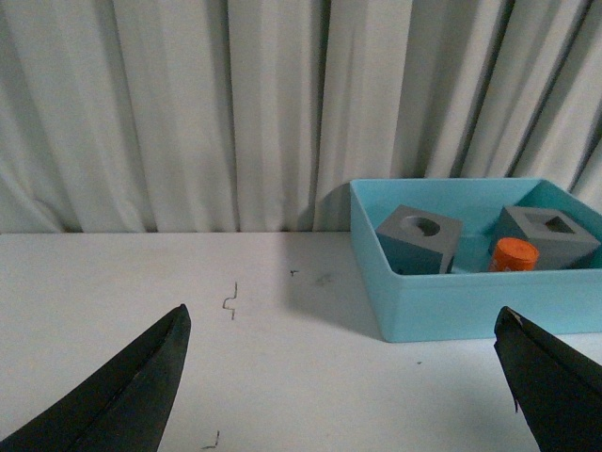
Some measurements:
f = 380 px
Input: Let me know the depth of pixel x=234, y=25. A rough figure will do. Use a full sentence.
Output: The distance from the camera to pixel x=234, y=25 is 44 cm.
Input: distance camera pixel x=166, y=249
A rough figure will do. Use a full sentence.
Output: Pixel x=166, y=249 appears at a camera distance of 59 cm.
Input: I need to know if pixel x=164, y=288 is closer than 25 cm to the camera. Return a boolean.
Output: false
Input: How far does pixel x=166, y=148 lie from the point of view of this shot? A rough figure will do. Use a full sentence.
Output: Pixel x=166, y=148 is at a depth of 53 cm.
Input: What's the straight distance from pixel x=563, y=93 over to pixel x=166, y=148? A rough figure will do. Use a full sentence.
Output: Measured point to point, pixel x=563, y=93 and pixel x=166, y=148 are 56 cm apart.
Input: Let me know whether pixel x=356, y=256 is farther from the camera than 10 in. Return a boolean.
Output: true
